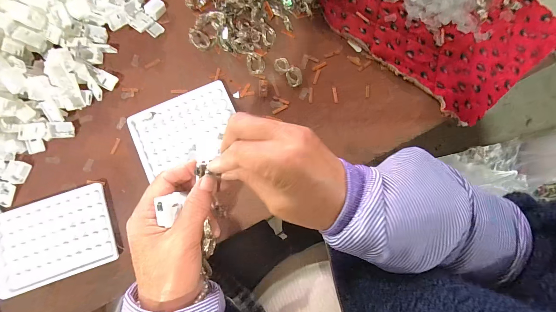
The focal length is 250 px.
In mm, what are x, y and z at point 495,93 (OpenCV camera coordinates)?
(295, -85, 343)

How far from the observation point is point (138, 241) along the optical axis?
21.2 centimetres

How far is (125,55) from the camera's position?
351 mm

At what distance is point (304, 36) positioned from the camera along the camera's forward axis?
35.5 centimetres

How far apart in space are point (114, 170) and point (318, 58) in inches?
12.20

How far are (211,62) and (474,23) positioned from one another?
1.237ft

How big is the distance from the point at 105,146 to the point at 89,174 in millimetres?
40

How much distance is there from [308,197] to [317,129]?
16.3cm

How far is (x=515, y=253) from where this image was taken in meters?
0.22

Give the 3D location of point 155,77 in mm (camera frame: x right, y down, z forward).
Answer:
(-167, -107, 346)

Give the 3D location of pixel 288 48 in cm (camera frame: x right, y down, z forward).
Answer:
(1.5, -15.2, 35.6)

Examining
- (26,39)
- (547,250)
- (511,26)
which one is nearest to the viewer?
(547,250)

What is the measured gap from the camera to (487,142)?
552 millimetres

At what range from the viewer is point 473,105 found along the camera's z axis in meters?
0.34

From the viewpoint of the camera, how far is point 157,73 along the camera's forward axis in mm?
347

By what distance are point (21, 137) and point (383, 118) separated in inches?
17.90

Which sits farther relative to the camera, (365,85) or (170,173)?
(365,85)

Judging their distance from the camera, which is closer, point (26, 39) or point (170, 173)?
point (170, 173)

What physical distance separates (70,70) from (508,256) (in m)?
0.51

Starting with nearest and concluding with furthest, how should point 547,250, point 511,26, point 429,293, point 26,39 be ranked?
1. point 429,293
2. point 547,250
3. point 26,39
4. point 511,26

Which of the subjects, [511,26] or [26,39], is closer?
[26,39]

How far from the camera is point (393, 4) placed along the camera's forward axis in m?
0.36

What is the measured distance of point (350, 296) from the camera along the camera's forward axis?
241 millimetres
